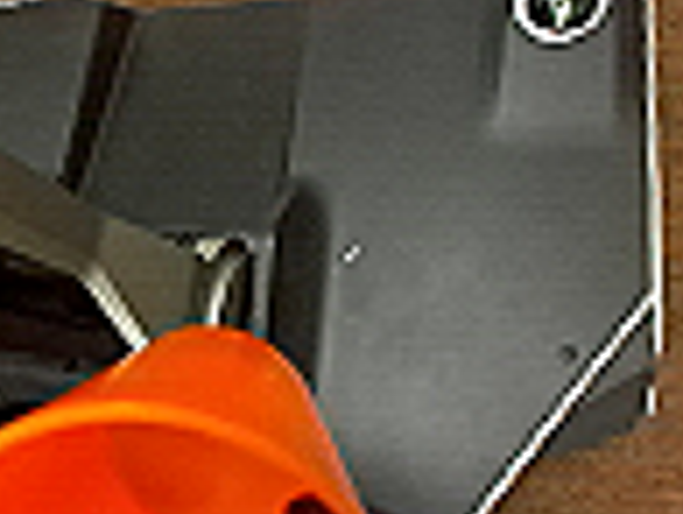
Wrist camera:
Quick one: how much further out is the surface at (552, 73) than the orange bowl near (123, 461)? (in millimeters) Tell me briefly.
Answer:
About 281 millimetres.
Who is nearer to the camera, the surface at (45, 257) or the surface at (651, 137)? Tell me briefly.
Answer:
It looks like the surface at (45, 257) is nearer.
How far is the orange bowl near (123, 461) to the surface at (45, 257)? (in millimeters) Tell me briefly.
Answer:
approx 110 millimetres
If you measured straight from the surface at (552, 73) to the surface at (496, 299) with a ruler, what would you get? (in millimeters) Tell me briefly.
Answer:
Roughly 157 millimetres.
